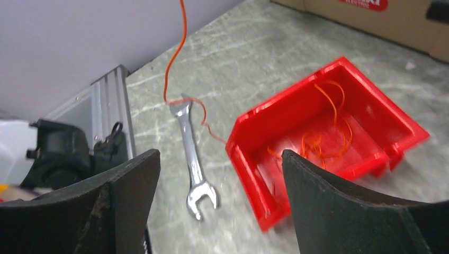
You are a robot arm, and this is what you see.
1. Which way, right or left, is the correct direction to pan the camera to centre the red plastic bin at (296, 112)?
right
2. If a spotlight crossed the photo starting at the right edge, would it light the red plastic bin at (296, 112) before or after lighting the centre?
before
